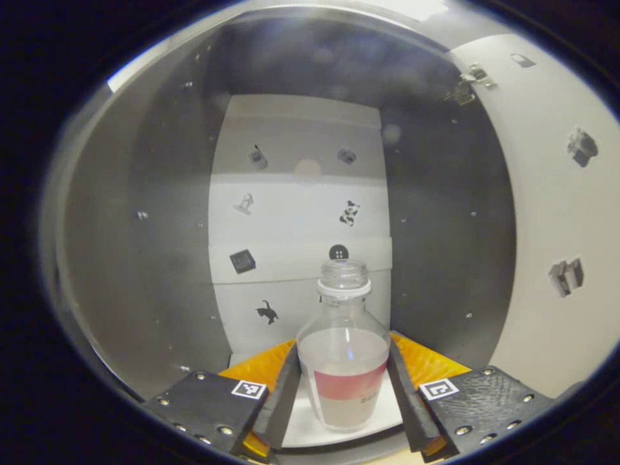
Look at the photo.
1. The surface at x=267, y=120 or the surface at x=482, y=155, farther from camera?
I think the surface at x=267, y=120.
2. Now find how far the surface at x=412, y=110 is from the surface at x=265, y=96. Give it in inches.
~14.1 in
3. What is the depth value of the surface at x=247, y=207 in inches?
Approximately 15.4 in.
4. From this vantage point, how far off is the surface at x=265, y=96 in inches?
Close to 16.2 in.
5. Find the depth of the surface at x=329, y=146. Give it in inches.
The camera is 17.4 in from the surface at x=329, y=146.
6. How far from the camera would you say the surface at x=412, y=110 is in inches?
Around 13.0 in.
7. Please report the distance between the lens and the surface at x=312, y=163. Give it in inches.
The surface at x=312, y=163 sits about 16.9 in away.
